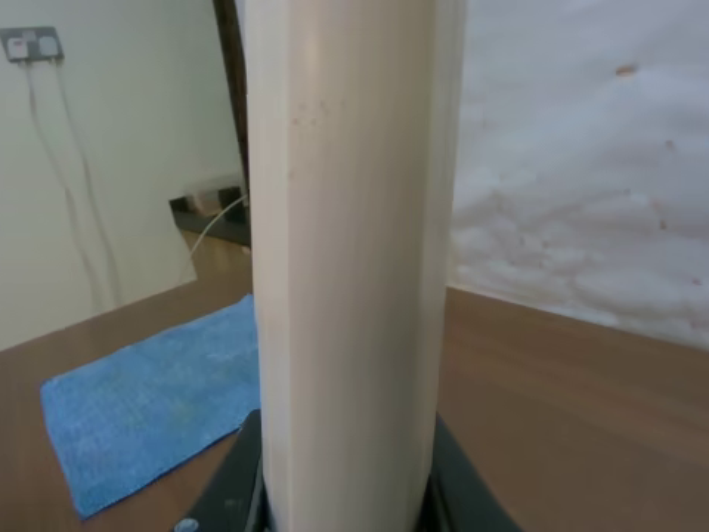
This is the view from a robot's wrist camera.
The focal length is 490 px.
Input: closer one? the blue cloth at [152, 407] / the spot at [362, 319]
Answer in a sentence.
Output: Of the spot at [362, 319] and the blue cloth at [152, 407], the one nearer the lens is the spot at [362, 319].
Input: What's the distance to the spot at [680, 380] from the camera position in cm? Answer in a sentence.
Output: The z-distance from the camera to the spot at [680, 380] is 40.8 cm.
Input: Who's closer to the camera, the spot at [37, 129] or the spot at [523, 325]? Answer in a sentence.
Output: When the spot at [37, 129] and the spot at [523, 325] are compared by distance to the camera, the closer is the spot at [523, 325].
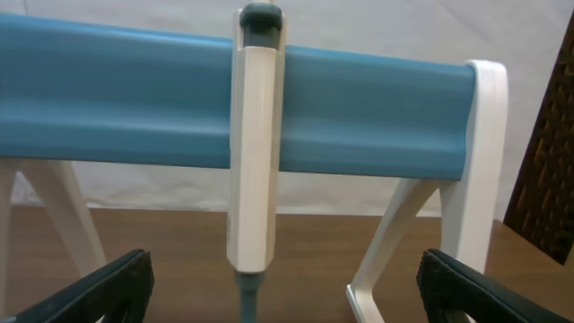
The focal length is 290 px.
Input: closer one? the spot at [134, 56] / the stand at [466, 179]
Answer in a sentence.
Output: Of the stand at [466, 179] and the spot at [134, 56], the one nearer the lens is the spot at [134, 56].
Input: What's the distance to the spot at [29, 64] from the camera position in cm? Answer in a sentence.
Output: The z-distance from the camera to the spot at [29, 64] is 14.6 cm.
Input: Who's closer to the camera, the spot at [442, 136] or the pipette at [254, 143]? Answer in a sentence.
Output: When the spot at [442, 136] and the pipette at [254, 143] are compared by distance to the camera, the closer is the pipette at [254, 143].
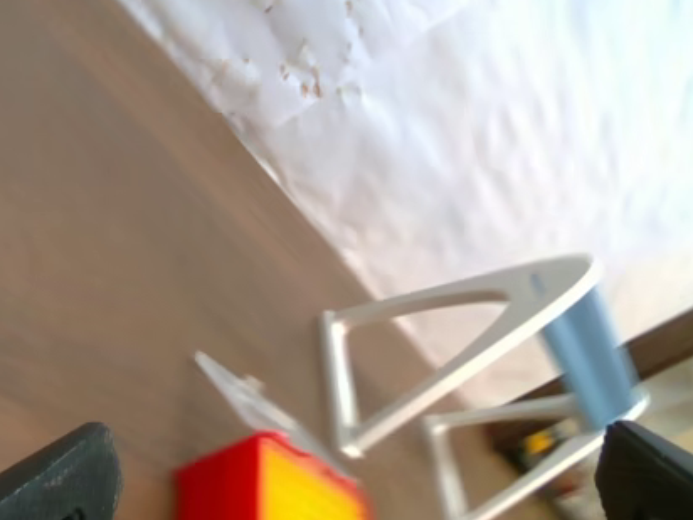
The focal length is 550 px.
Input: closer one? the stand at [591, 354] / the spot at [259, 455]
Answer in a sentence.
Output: Of the spot at [259, 455] and the stand at [591, 354], the one nearer the lens is the spot at [259, 455].
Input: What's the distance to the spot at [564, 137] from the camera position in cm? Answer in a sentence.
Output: The z-distance from the camera to the spot at [564, 137] is 72.1 cm.
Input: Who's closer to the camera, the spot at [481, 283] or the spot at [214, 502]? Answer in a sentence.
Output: When the spot at [481, 283] and the spot at [214, 502] are compared by distance to the camera, the closer is the spot at [214, 502].
